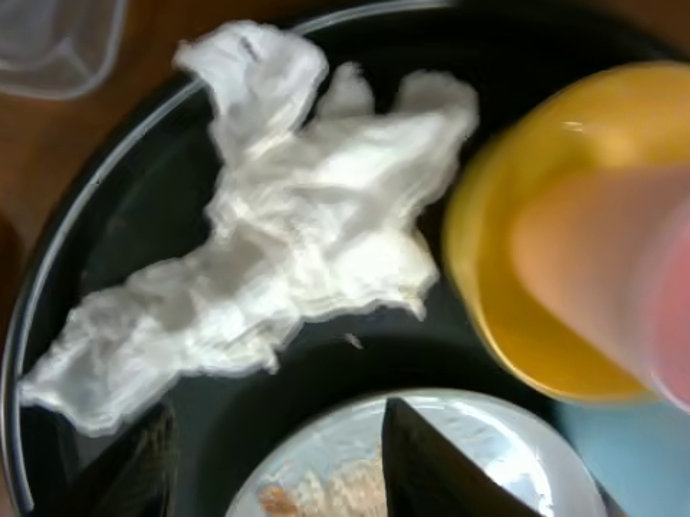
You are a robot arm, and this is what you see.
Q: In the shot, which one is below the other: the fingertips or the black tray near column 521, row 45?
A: The fingertips appear below the black tray near column 521, row 45 in the shot.
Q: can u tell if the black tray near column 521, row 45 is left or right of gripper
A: Measured against the claw, the black tray near column 521, row 45 lies right.
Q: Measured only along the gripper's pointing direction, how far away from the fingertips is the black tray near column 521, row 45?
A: The forward offset of the black tray near column 521, row 45 from the gripper's fingertips along the gripper's pointing direction is 14.0 cm.
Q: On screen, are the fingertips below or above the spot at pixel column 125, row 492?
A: In the image, the fingertips are above the spot at pixel column 125, row 492.
